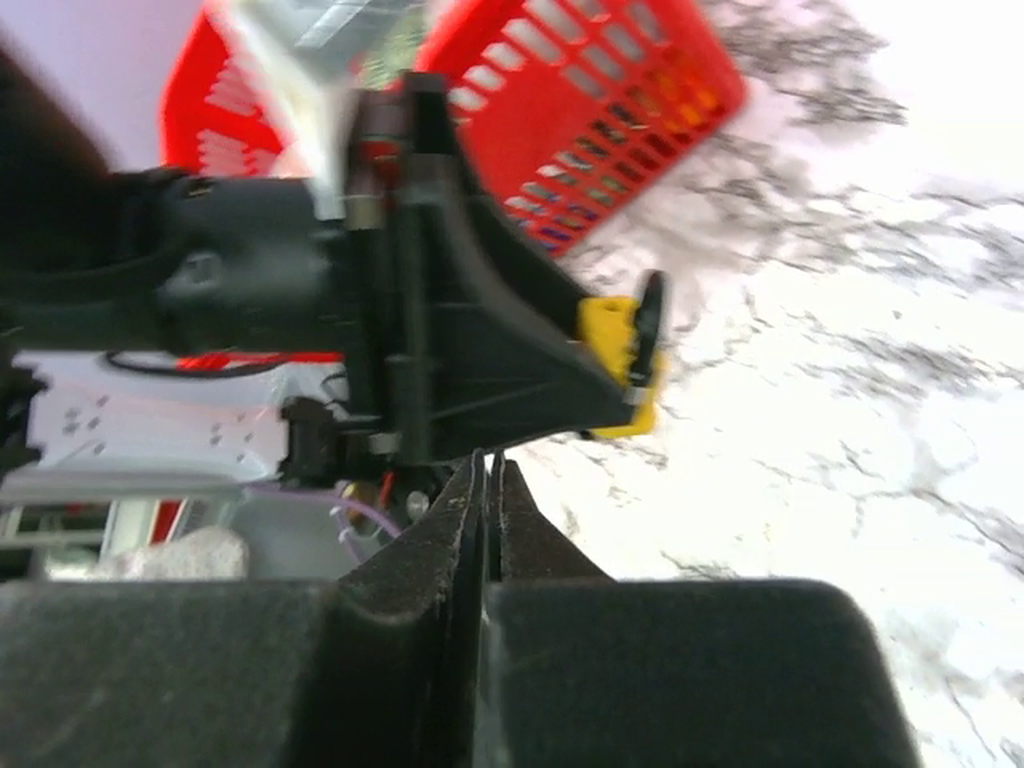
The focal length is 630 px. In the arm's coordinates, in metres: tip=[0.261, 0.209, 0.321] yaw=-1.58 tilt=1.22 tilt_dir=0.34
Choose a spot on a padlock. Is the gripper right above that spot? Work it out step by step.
Padlock: pixel (616, 360)
Spot straight below the gripper: (858, 498)
Gap right in the picture ~ -0.015 m
Gap up in the picture ~ 0.045 m
Picture right, in the arm's axes = (cos(yaw), sin(yaw)) = (cos(-1.58), sin(-1.58)) = (-0.009, -1.000)
Picture up, in the arm's axes = (-sin(yaw), cos(yaw)) = (1.000, -0.009)
Move = gap right * picture right + gap up * picture up = -0.015 * (-0.009, -1.000) + 0.045 * (1.000, -0.009) = (0.045, 0.015) m
Goal = tip + move = (0.261, 0.209) + (0.045, 0.015) = (0.306, 0.224) m
Distance to move = sqrt(0.045**2 + 0.015**2) = 0.047 m
Lined up (within 0.02 m)? 0.047 >= 0.02, so no
